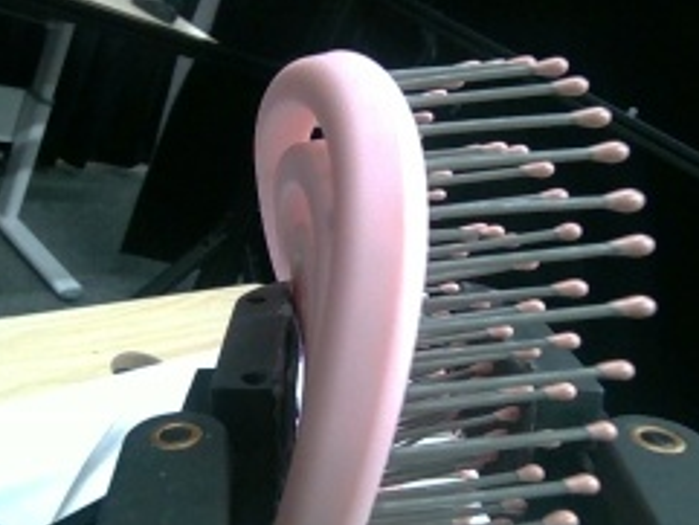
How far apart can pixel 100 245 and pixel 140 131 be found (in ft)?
2.114

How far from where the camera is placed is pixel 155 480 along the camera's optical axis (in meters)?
0.063

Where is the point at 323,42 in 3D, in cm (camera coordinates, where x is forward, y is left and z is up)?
(143.5, 6.1, 49.2)

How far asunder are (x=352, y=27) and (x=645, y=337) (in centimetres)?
92.7

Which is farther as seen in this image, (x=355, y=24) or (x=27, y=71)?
(x=27, y=71)

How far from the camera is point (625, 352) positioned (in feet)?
4.090

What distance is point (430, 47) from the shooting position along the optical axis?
1450 millimetres

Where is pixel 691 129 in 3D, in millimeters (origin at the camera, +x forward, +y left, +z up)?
(1199, -630, 245)

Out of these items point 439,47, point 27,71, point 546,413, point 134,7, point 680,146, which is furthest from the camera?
point 27,71

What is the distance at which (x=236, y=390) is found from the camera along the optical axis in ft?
0.250

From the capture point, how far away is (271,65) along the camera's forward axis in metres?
1.454

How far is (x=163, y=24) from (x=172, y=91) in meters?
1.110

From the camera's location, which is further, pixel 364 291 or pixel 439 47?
pixel 439 47

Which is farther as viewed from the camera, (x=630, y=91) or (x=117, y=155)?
(x=117, y=155)

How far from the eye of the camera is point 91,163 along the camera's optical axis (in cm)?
228.0

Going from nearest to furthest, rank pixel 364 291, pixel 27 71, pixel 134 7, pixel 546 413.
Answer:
1. pixel 364 291
2. pixel 546 413
3. pixel 134 7
4. pixel 27 71

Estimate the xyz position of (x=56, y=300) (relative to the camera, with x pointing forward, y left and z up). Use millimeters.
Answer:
(1560, 744, -96)

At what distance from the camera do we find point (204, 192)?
1.629 metres

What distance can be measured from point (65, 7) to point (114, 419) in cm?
91.4

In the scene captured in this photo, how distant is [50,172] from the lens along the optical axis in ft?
6.923

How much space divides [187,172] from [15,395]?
1277 millimetres

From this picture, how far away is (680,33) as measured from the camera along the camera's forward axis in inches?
47.39

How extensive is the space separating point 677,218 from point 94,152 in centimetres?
187.6
